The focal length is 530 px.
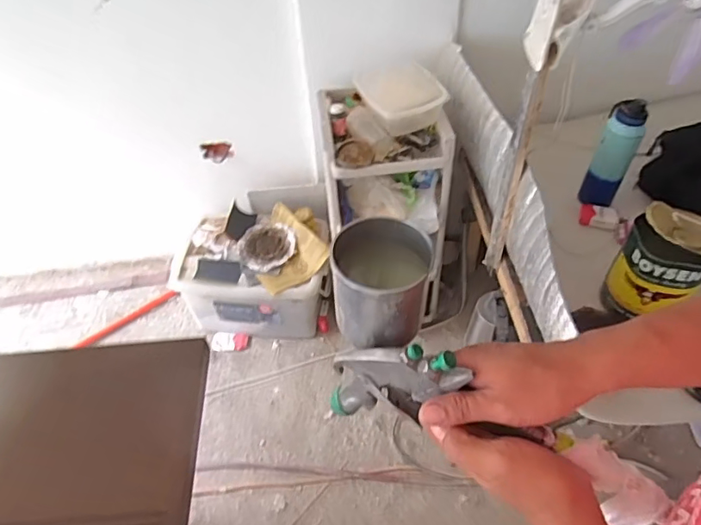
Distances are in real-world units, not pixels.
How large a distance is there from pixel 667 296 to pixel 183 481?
37.12 inches

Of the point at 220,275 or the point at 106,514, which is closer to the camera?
the point at 106,514

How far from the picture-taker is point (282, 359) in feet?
5.697

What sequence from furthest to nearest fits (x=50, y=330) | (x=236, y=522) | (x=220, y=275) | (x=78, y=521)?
(x=50, y=330) > (x=220, y=275) > (x=236, y=522) > (x=78, y=521)

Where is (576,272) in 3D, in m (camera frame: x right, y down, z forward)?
(0.542, 0.024, 1.283)

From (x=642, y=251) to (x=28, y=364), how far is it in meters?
1.155

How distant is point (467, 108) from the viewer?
4.465 ft

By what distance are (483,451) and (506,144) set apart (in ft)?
3.094

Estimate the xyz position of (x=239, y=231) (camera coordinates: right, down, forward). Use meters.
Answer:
(-0.373, -0.106, 1.799)

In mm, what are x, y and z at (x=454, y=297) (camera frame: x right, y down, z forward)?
(361, 121, 1857)

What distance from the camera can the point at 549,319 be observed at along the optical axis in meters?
0.901

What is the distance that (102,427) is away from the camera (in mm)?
884

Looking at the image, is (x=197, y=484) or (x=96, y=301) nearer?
(x=197, y=484)

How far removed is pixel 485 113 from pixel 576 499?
1065 millimetres

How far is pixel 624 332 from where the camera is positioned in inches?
15.19

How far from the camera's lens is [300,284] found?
1.572m

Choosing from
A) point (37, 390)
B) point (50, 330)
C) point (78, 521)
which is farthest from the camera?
point (50, 330)

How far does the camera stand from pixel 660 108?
69.57 inches

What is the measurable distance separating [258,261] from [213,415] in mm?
480

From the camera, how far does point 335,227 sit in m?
1.428

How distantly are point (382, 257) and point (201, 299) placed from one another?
1339mm

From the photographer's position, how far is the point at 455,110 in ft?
4.626

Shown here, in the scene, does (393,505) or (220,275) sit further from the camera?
(220,275)
